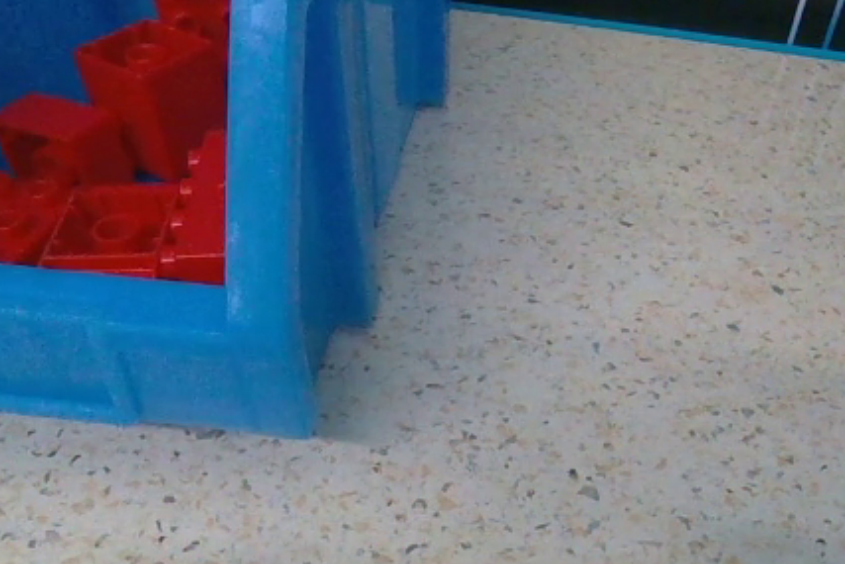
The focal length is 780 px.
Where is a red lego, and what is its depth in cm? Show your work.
Location: (155, 72)
Edges: (120, 119), (213, 52)
Apparent size = √((213 - 120)² + (119 - 52)²) = 115 px
Real size ≈ 3.8 cm
Depth = focal length × real size / apparent size = 780 × 3.8 / 115 = 25.8 cm
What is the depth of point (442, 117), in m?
0.321
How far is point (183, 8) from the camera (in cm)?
26.6
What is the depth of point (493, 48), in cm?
36.7
